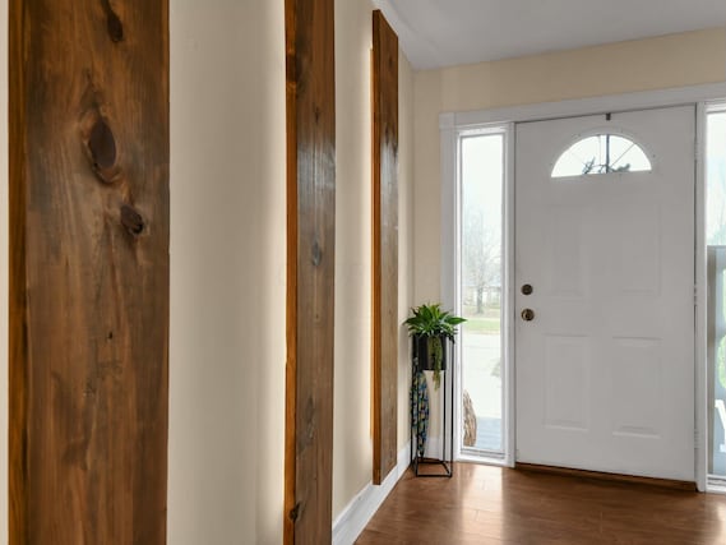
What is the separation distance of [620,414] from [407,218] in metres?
1.64

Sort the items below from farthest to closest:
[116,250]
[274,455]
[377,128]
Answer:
[377,128] → [274,455] → [116,250]

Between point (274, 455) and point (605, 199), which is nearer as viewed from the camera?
point (274, 455)

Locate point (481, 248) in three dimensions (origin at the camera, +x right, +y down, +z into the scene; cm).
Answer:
(74, -15, 322)

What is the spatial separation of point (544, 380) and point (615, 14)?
2.00m

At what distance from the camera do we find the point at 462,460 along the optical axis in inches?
125

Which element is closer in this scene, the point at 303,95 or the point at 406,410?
the point at 303,95

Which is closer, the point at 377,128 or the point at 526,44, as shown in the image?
the point at 377,128

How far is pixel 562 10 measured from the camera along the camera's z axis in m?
2.55

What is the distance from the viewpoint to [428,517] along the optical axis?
2435mm

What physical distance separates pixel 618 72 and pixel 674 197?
0.76m

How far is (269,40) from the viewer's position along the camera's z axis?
1593mm

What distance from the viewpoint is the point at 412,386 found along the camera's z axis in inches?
118

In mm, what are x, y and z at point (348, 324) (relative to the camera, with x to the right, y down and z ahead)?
(-61, 228, 2242)

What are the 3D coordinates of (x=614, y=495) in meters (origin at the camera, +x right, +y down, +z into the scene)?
(1.31, 1.16, 2.69)

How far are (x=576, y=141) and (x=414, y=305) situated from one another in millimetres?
1353

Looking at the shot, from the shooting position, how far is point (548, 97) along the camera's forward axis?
3.02 m

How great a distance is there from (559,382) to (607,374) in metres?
0.26

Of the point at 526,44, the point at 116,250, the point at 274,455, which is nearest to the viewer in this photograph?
the point at 116,250

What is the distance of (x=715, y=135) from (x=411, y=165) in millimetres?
1653

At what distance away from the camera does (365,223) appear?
243 centimetres

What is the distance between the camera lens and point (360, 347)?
237cm

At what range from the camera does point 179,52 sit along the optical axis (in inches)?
47.4
